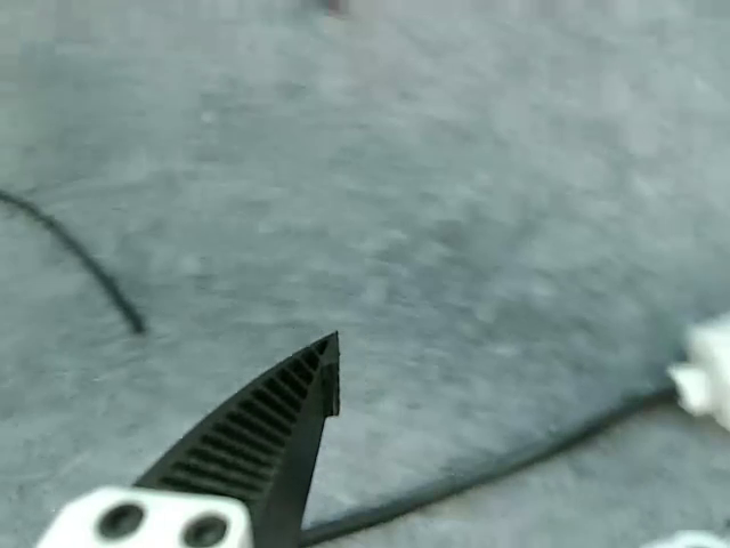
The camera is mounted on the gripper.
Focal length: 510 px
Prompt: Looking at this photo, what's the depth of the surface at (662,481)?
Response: 154 millimeters, roughly.

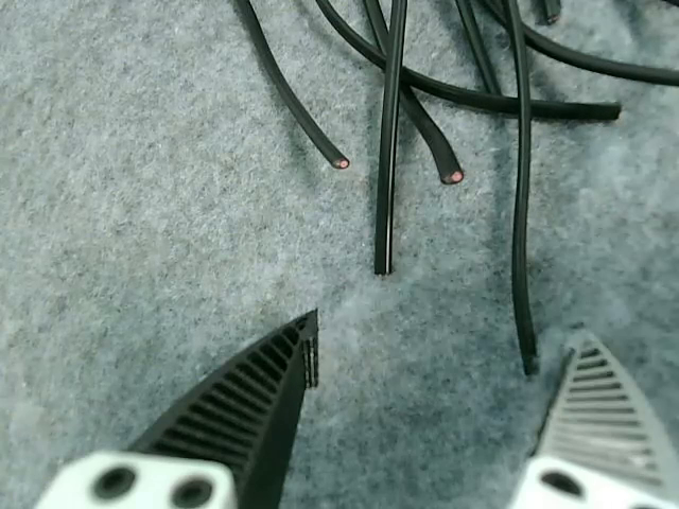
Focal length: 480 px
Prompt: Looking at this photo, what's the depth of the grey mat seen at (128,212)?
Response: 179 millimeters, roughly.

